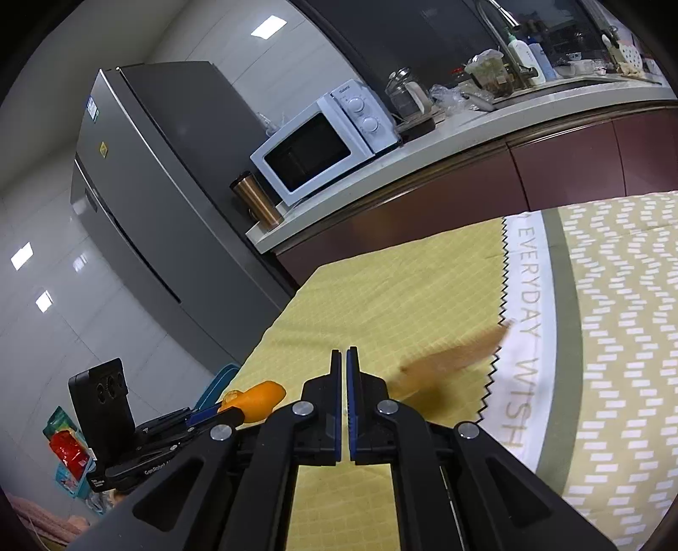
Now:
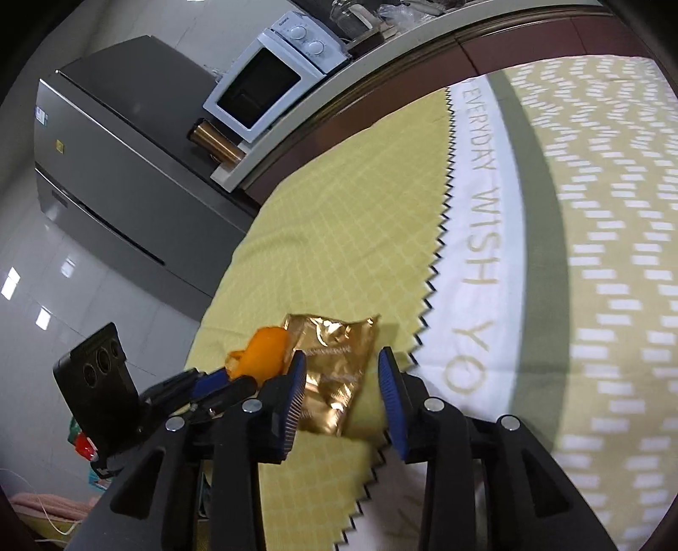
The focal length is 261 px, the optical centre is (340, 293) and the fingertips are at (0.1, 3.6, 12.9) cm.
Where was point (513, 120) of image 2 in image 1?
[561, 276]
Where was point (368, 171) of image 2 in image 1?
[418, 298]
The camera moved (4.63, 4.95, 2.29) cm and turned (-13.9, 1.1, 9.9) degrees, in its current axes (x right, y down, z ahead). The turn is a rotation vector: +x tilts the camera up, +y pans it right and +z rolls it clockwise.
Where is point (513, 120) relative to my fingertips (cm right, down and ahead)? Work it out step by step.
Same point in image 1: (561, 276)
Lens distortion: too large to triangulate
Depth by eye ≈ 13.8 cm
Right of the camera ≈ 13.7 cm
Down from the camera ≈ -13.8 cm
Offset = (right, down, depth) - fingertips = (13.7, -13.8, 13.8) - (0.1, 3.6, 12.9) = (13.6, -17.4, 0.9) cm
Between the fingers? no
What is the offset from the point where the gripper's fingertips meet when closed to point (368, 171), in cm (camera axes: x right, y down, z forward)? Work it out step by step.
Same point in image 1: (418, 298)
Lens distortion: too large to triangulate
Depth by eye ≈ 24.1 cm
Right of the camera ≈ 2.8 cm
Down from the camera ≈ -12.2 cm
Offset = (right, down, depth) - fingertips = (2.8, -12.2, 24.1) - (0.1, 3.6, 12.9) = (2.7, -15.8, 11.2) cm
Between the fingers? no
